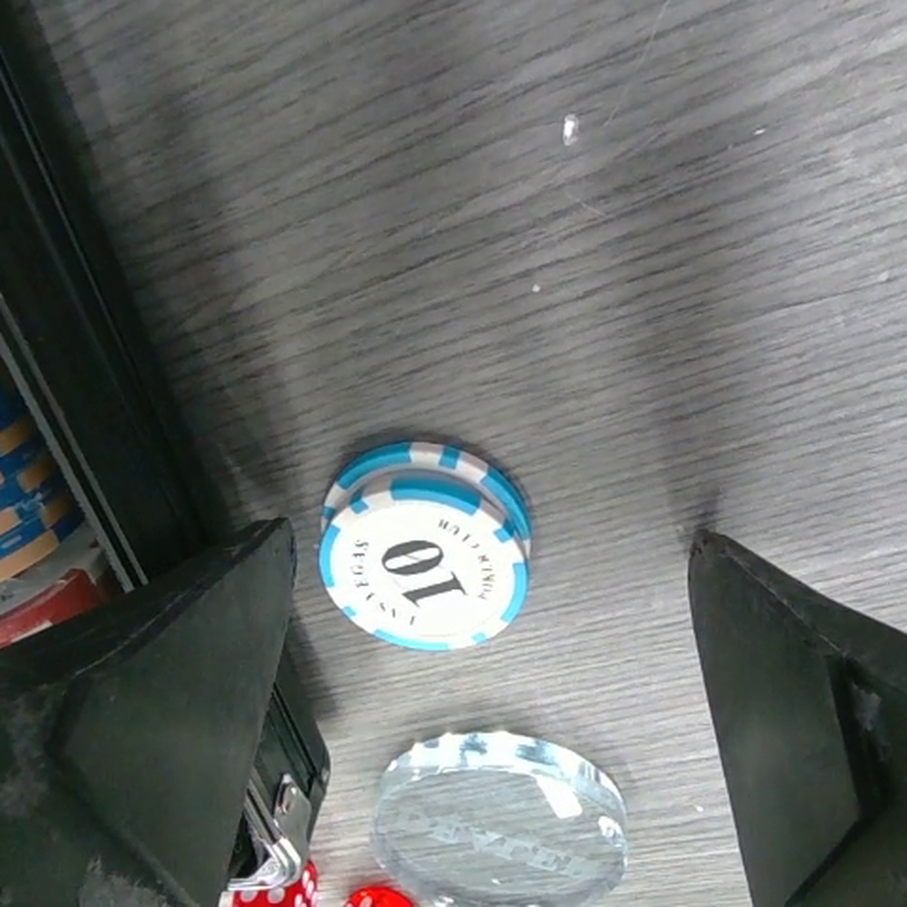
In this image, how far are the gripper's fingertips from the loose chip at pixel (424, 571)?
1.4 cm
